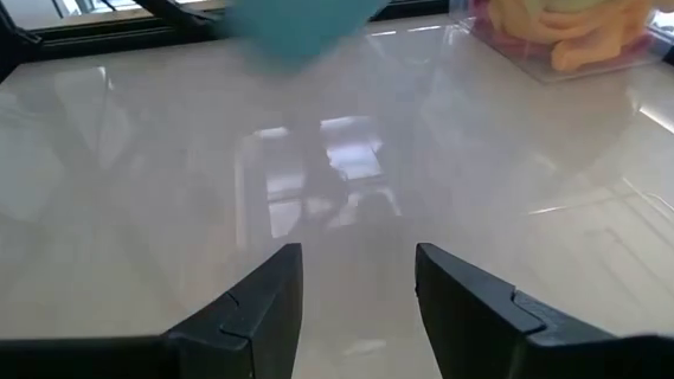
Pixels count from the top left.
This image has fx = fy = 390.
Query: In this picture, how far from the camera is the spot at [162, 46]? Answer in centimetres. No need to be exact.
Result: 49 cm.
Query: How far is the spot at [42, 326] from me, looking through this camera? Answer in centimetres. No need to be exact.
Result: 21 cm.
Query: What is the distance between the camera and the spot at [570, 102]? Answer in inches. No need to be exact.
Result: 14 in.
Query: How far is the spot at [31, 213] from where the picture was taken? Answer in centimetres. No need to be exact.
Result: 27 cm.
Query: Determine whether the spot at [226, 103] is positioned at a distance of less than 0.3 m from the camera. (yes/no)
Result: No.
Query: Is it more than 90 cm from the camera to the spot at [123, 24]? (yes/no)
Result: No.
